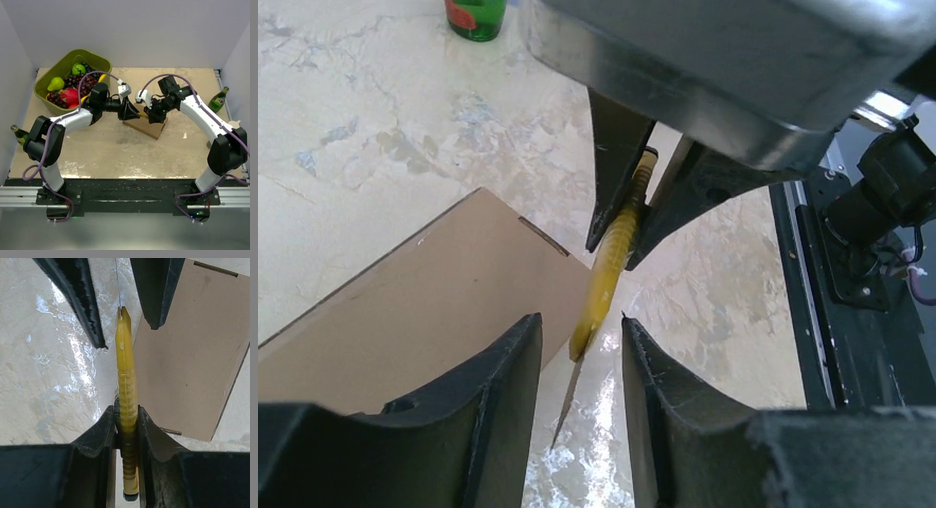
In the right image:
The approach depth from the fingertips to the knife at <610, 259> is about 20 millimeters.
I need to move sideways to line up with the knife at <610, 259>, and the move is 11 millimeters right.
